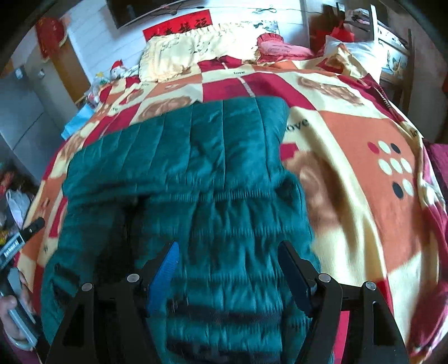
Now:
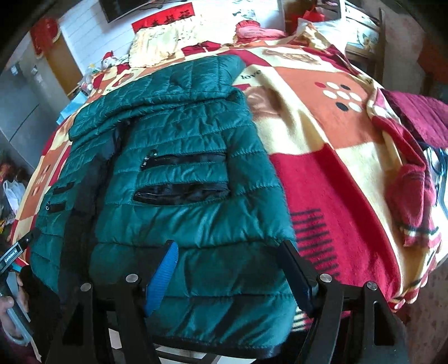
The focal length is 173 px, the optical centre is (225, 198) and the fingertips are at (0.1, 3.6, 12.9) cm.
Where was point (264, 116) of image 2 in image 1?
[324, 227]
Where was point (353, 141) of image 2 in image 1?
[405, 255]
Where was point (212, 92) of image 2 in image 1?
[258, 182]
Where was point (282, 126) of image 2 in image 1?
[344, 245]
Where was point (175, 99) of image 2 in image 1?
[202, 188]
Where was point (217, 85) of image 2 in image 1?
[266, 169]
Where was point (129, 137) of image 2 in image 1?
[140, 236]
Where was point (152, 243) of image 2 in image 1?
out of view
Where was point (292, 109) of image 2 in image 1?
[355, 213]
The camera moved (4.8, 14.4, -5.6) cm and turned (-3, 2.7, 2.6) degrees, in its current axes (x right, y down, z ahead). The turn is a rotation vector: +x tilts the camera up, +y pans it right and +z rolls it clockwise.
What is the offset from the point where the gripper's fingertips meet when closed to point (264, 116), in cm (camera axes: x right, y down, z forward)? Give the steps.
Same point in image 1: (324, 227)
Lens distortion: too large to triangulate
Depth by eye ≈ 23.9 cm
Right of the camera ≈ 6.0 cm
Down from the camera ≈ -12.5 cm
Offset = (right, down, depth) − fingertips = (6.0, -12.5, 23.9) − (0.1, 3.6, 12.9) = (5.9, -16.1, 11.0) cm
Would the fingertips close on that exact spot? no
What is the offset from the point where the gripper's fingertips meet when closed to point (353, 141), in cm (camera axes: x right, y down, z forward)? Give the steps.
Same point in image 1: (405, 255)
Lens distortion: too large to triangulate
Depth by eye ≈ 19.6 cm
Right of the camera ≈ 19.2 cm
Down from the camera ≈ -8.5 cm
Offset = (right, down, depth) − fingertips = (19.2, -8.5, 19.6) − (0.1, 3.6, 12.9) = (19.1, -12.1, 6.7) cm
Would the fingertips close on that exact spot? no
